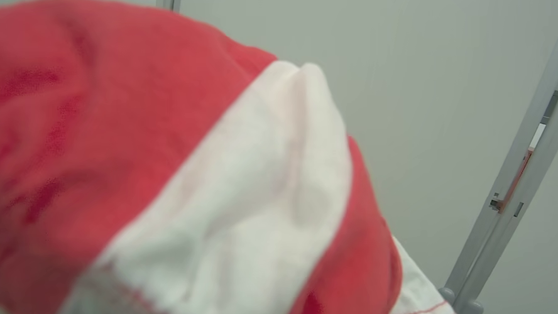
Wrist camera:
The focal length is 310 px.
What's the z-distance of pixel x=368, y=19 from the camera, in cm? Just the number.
73.3
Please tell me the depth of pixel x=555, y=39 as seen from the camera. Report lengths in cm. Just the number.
60.8
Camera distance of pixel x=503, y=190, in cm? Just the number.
68.4
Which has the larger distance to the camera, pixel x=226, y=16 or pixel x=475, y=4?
pixel x=226, y=16
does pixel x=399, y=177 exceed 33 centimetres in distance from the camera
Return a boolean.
true
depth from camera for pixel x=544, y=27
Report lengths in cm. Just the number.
61.3
